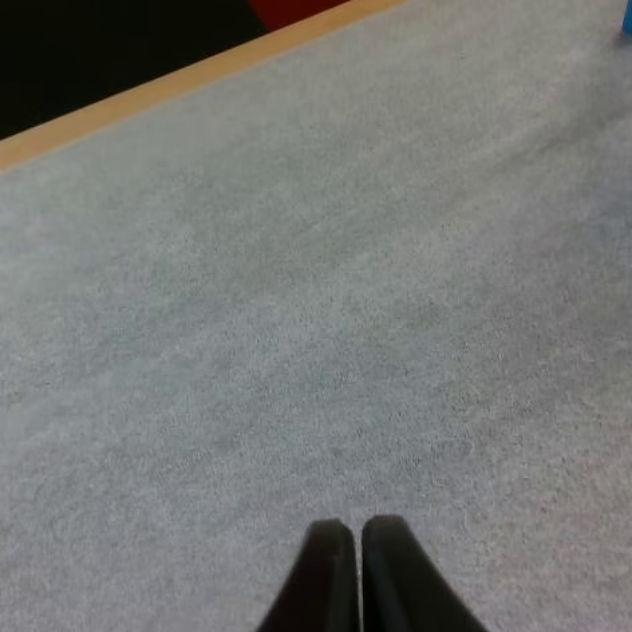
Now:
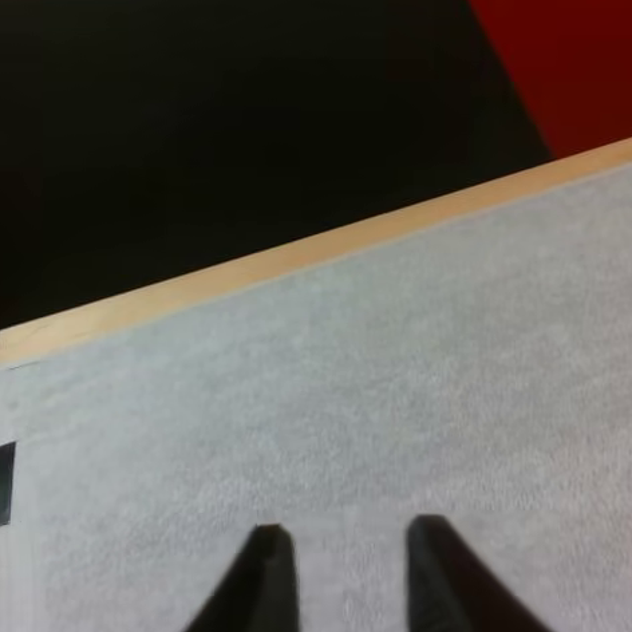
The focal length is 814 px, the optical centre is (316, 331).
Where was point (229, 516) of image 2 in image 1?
out of view
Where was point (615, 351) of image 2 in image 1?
[331, 199]
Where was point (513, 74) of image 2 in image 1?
out of view
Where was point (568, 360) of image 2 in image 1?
[292, 212]
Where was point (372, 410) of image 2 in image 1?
[115, 283]
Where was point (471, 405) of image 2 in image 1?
[209, 264]
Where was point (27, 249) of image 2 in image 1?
out of view
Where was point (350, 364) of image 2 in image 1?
[88, 245]
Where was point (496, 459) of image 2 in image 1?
[236, 308]
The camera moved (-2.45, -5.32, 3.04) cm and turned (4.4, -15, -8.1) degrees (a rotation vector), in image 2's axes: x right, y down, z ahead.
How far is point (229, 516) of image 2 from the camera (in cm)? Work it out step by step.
Match in image 1: out of view, so can't triangulate
Depth ≈ 54.8 cm
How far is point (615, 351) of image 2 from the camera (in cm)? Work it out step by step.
Match in image 1: (331, 199)
Lens distortion: small
Without the rotation = (331, 199) rotated by (-4.4, 15, 8.1) degrees = (563, 277)
Parallax in y = 277 − 351 = -74 px
Pixels from centre = 277 − 331 = -54 px
Depth = (focal length × move down − pixels from centre × move ahead) ÷ parallax = (814 × (-5.32) − (-54) × 3.04) ÷ (-74) = (-4330.48 − (-164.16)) ÷ (-74) = -4166.32 ÷ (-74) = 56.3 cm
